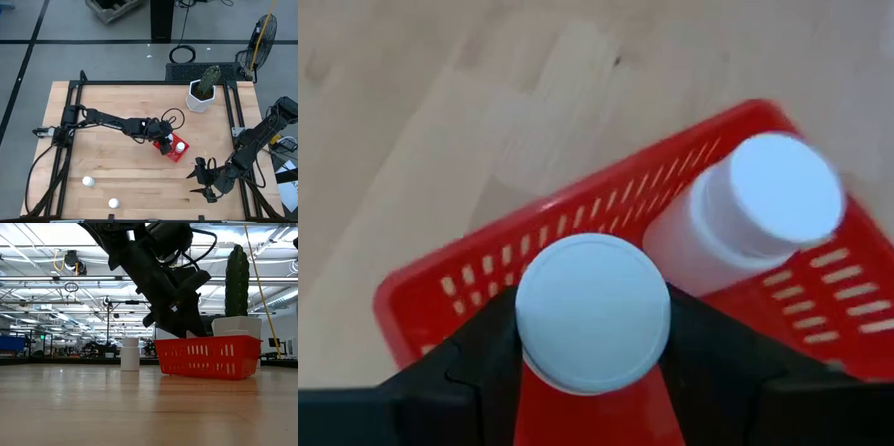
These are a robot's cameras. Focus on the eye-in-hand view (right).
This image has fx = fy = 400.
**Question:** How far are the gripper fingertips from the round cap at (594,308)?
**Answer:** The round cap at (594,308) lies roughly 0.7 in from the fingertips.

